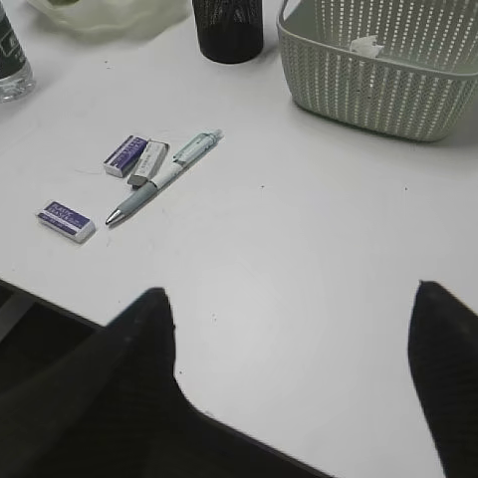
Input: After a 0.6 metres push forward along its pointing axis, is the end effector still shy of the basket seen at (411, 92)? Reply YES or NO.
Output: NO.
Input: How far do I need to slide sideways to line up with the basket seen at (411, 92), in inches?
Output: 4 inches to the right.
